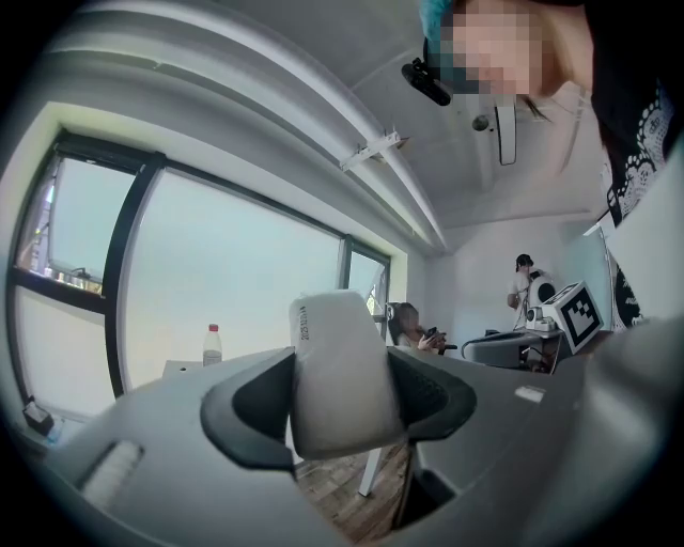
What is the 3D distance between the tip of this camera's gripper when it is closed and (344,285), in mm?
1441

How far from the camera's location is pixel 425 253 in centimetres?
259.7

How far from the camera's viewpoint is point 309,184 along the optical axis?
38.71 inches

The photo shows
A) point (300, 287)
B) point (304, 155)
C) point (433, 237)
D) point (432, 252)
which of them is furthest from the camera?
point (432, 252)

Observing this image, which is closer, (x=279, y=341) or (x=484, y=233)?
(x=279, y=341)

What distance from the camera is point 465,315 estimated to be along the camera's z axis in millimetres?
2081

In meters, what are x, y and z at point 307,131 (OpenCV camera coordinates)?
(-0.195, -0.762, 0.710)

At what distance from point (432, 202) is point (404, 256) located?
5.497ft

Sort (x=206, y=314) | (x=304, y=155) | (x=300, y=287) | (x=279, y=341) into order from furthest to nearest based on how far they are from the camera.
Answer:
(x=300, y=287) > (x=279, y=341) > (x=304, y=155) > (x=206, y=314)

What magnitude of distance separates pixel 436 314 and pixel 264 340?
2504 millimetres

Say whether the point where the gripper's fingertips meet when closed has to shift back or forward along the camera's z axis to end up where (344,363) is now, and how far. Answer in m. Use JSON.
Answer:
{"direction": "back", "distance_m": 0.020}

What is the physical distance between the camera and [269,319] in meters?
1.105

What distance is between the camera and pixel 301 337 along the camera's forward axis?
0.321 ft

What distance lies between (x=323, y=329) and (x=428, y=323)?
2877 mm

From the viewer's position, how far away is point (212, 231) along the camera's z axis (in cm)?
84.7

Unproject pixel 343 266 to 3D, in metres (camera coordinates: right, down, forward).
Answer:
(0.006, -0.043, 1.583)

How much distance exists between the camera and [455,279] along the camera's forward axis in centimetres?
230.1

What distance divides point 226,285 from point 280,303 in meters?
0.418

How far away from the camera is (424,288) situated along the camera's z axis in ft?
8.524

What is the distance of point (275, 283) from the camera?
3.796ft

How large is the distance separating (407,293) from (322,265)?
1191mm

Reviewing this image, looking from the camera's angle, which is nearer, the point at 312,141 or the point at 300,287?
the point at 312,141

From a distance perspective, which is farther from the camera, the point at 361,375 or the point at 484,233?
the point at 484,233

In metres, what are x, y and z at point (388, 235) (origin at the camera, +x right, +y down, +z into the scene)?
(0.504, -0.393, 1.730)

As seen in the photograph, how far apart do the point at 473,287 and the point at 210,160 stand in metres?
3.233

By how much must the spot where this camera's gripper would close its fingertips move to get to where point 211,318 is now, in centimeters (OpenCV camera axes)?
(-82.6, 24.5, 70.6)

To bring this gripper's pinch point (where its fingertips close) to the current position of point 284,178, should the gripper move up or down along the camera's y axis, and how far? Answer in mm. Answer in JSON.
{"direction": "up", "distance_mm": 601}
